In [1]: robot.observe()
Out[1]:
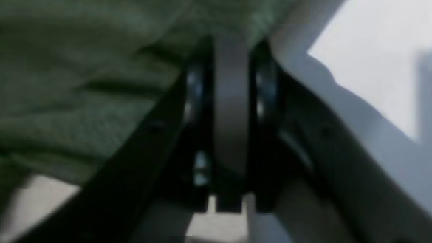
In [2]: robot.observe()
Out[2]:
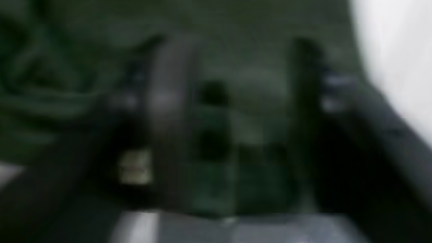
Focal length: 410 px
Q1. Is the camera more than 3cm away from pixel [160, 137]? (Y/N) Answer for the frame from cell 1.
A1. Y.

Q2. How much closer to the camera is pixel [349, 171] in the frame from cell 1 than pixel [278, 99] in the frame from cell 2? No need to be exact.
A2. 9cm.

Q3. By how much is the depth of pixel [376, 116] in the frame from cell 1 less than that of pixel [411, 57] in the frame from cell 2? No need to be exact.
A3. 5cm.

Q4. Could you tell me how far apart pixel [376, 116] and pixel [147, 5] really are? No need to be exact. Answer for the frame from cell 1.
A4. Approx. 8cm.

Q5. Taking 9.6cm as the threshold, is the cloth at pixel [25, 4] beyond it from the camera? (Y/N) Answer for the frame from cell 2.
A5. Y.

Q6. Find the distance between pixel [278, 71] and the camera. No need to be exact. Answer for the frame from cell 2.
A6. Approx. 16cm.

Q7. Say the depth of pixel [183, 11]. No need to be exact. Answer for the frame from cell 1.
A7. Approx. 12cm.

